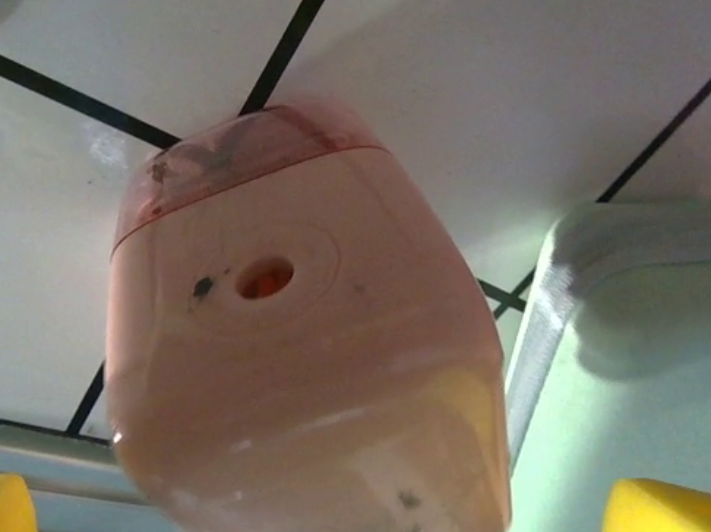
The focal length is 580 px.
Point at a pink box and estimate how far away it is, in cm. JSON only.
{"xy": [297, 364], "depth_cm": 7.2}
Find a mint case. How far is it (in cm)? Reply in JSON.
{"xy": [641, 379], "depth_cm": 13.5}
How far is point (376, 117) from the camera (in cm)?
13.0
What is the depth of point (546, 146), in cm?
14.4
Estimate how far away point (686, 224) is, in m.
0.142
